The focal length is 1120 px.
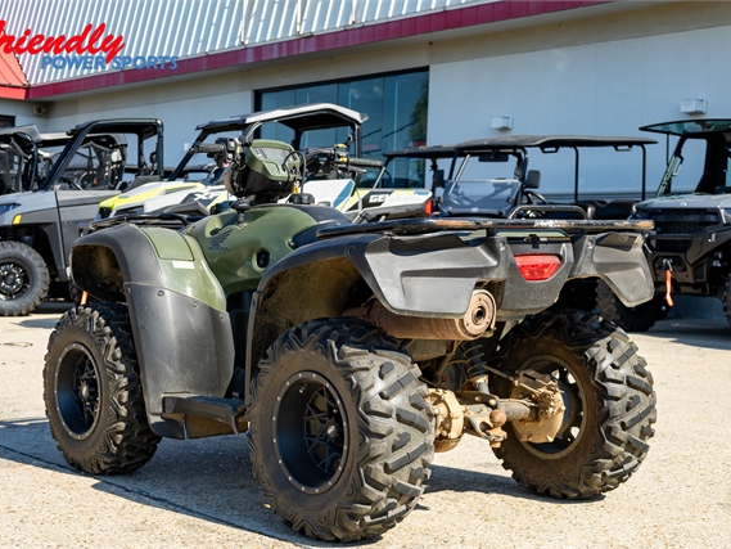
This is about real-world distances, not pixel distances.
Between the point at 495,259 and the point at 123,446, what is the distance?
1940 millimetres

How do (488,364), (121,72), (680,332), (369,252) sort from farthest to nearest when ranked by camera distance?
(121,72)
(680,332)
(488,364)
(369,252)

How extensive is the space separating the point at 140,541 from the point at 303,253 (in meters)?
1.15

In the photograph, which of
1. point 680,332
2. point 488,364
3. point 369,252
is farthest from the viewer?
point 680,332

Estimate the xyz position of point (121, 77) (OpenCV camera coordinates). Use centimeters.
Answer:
(-534, -430, 2448)

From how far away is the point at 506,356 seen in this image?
4768 mm

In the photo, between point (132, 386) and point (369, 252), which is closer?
point (369, 252)

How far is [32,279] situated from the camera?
43.5 feet

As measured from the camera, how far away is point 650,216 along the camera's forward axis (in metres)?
12.3

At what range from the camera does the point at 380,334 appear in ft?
12.9

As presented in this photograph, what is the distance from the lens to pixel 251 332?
4.37 meters

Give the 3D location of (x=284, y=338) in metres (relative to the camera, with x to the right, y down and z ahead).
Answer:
(-0.29, 0.23, 4.05)

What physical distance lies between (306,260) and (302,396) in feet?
1.70

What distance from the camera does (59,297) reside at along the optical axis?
614 inches

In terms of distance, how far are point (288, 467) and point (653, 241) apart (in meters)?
8.90

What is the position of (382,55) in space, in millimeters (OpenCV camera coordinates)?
(291, -3804, 19501)

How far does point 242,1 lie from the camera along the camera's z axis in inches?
856

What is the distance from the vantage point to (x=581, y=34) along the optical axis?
54.2ft

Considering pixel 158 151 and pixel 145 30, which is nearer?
pixel 158 151

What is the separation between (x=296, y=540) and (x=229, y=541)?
233 mm

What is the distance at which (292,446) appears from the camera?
161 inches

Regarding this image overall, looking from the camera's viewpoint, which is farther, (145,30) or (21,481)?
(145,30)

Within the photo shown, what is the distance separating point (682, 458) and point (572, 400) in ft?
4.46
